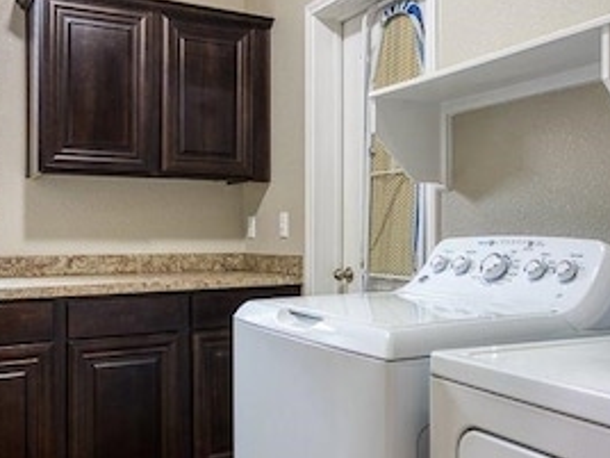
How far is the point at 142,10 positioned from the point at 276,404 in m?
2.16

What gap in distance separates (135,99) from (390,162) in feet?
3.63

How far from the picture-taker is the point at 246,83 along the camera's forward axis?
3375mm

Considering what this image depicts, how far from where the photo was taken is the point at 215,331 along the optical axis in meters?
2.97

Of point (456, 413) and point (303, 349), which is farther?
point (303, 349)

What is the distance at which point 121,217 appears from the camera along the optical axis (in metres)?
3.43

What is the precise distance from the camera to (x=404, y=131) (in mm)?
2211

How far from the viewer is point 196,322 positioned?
2.94 m

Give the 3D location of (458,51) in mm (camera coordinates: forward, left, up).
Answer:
(2258, -463, 529)

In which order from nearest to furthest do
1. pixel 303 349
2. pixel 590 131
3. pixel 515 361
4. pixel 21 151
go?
pixel 515 361, pixel 303 349, pixel 590 131, pixel 21 151

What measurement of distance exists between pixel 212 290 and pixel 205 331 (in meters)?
0.17

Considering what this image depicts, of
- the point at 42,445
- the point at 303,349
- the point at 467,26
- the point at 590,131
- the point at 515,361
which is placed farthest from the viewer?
the point at 42,445

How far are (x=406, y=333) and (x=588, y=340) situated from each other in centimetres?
34

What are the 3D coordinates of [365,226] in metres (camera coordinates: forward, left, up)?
(2.96, -0.24, 0.00)

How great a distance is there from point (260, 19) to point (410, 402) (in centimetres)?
258

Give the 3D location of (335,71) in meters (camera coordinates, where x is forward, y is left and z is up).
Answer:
(3.12, -0.13, 0.65)

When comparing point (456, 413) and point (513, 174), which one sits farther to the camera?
point (513, 174)

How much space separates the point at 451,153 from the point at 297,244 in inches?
44.4

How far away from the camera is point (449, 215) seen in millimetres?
2267

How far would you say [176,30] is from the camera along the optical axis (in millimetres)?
3203

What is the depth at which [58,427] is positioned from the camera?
2669mm

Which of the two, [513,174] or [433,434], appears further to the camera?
[513,174]

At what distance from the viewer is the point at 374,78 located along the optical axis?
9.65ft
